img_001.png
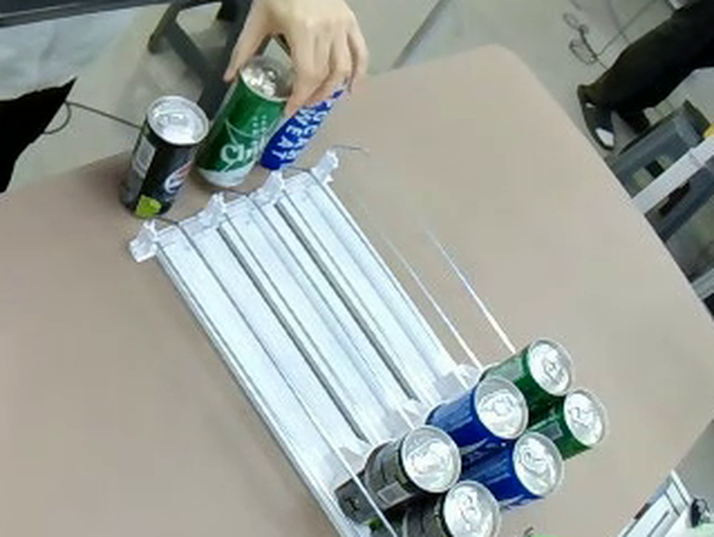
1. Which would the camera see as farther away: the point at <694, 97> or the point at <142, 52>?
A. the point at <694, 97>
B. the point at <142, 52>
A. the point at <694, 97>
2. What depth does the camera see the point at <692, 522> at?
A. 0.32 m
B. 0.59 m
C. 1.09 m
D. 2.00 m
C. 1.09 m
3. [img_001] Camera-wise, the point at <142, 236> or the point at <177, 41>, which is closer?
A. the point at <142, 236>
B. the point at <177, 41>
A. the point at <142, 236>
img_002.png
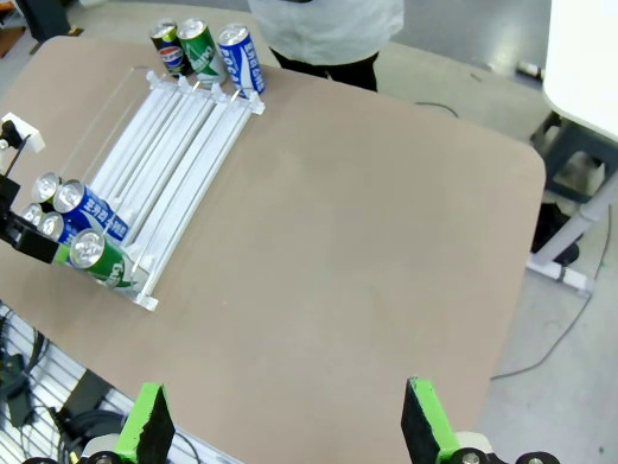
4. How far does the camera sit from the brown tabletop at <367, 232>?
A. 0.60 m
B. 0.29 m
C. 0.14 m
A. 0.60 m
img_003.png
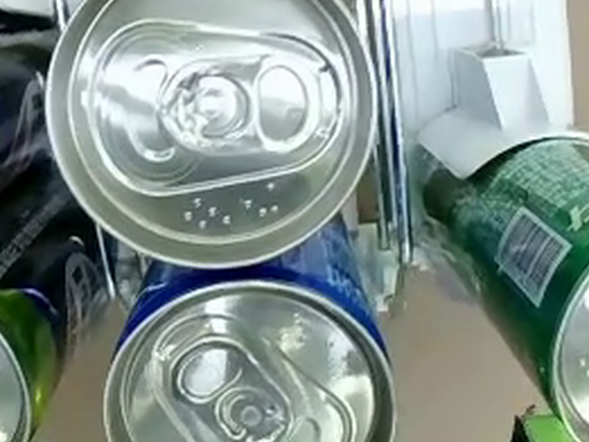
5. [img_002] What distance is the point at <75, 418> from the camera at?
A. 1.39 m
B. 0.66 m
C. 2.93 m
B. 0.66 m
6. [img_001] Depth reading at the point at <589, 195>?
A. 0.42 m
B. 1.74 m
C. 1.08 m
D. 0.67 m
C. 1.08 m
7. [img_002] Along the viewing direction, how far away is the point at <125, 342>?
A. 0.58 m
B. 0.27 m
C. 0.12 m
A. 0.58 m
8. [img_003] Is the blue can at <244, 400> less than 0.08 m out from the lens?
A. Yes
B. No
B. No
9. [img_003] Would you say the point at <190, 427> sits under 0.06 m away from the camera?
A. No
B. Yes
A. No
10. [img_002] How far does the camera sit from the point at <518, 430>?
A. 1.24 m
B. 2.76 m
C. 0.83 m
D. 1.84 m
A. 1.24 m
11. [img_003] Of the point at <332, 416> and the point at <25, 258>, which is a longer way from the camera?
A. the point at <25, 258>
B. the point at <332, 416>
A. the point at <25, 258>
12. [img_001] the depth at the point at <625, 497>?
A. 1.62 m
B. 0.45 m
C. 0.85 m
C. 0.85 m
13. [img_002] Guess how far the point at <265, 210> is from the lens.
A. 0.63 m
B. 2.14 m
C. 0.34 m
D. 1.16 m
A. 0.63 m
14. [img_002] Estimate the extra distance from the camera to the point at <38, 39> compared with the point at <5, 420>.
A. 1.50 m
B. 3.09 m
A. 1.50 m
